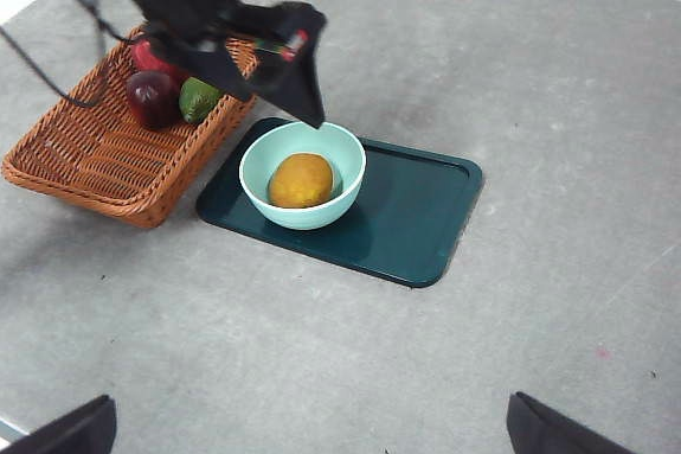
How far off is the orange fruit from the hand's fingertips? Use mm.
approximately 399 mm
